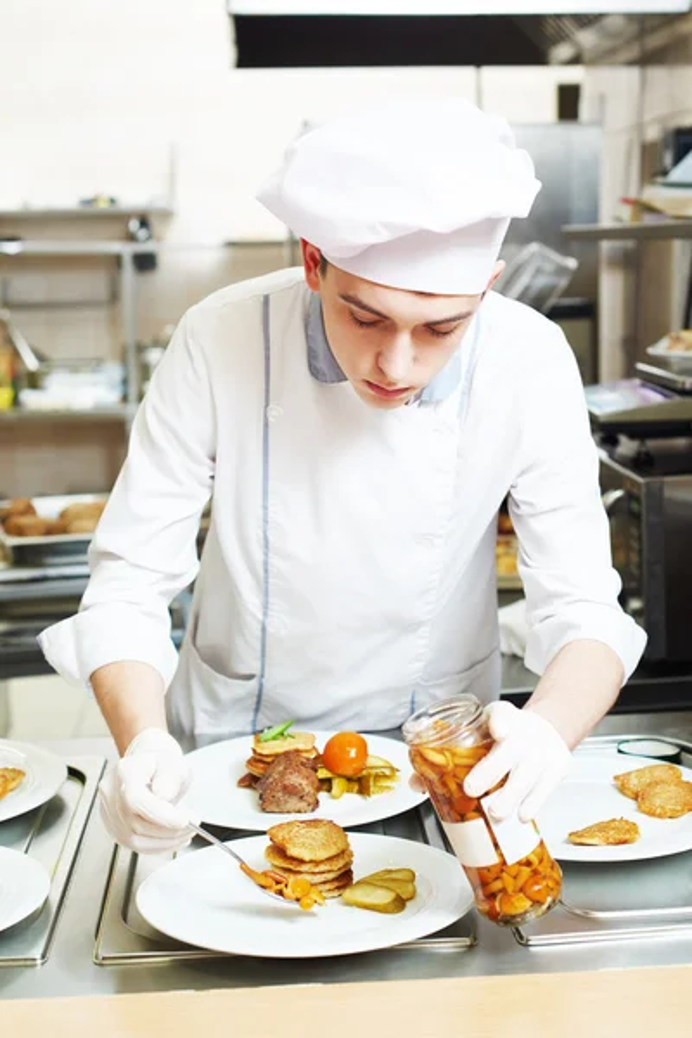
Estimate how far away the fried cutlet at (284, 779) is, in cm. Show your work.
Endpoints: (289, 751), (289, 814)
Real size ~ 6.5 cm
Size in pixels = 814 - 751 = 63 px
Focal length ~ 1320 px
Depth = focal length * real size / size in pixels = 1320 * 6.5 / 63 = 136.2 cm
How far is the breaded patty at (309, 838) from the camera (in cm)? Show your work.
Endpoints: (269, 843), (348, 838)
Real size ~ 7.0 cm
Size in pixels = sqrt((348 - 269)**2 + (843 - 838)**2) = 79 px
Depth = focal length * real size / size in pixels = 1320 * 7.0 / 79 = 117.0 cm
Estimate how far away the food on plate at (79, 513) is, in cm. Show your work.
Endpoints: (59, 514), (101, 513)
Real size ~ 11.7 cm
Size in pixels = sqrt((101 - 59)**2 + (514 - 513)**2) = 42 px
Depth = focal length * real size / size in pixels = 1320 * 11.7 / 42 = 367.7 cm
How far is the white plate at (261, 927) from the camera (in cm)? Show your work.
Endpoints: (138, 912), (469, 885)
Real size ~ 28.3 cm
Size in pixels = sqrt((469 - 138)**2 + (912 - 885)**2) = 332 px
Depth = focal length * real size / size in pixels = 1320 * 28.3 / 332 = 112.5 cm
